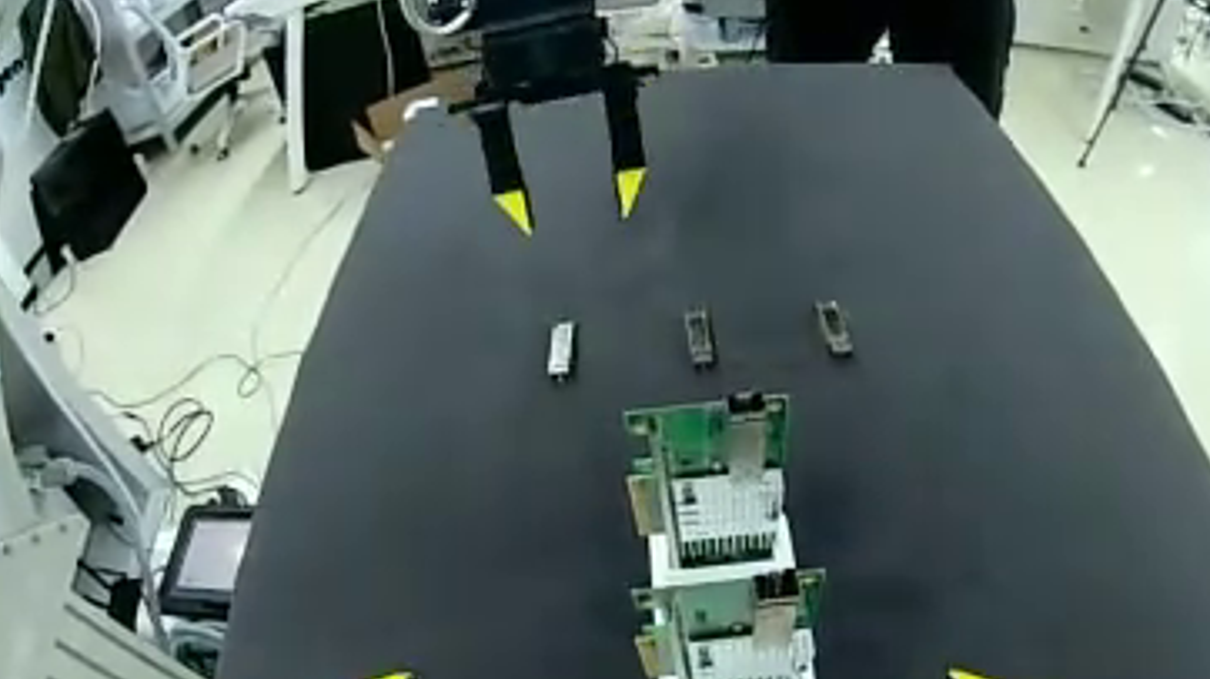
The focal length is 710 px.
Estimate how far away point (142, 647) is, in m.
0.567
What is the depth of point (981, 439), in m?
0.434
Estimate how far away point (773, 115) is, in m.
0.689
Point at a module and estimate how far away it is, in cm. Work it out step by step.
Pixel: (703, 486)
Opposite edges: (629, 484), (782, 477)
Apparent size = sqrt((782 - 629)**2 + (484 - 477)**2) = 153 px
Physical size ~ 6.7 cm
Distance from the camera = focal length * physical size / apparent size = 710 * 6.7 / 153 = 31.1 cm
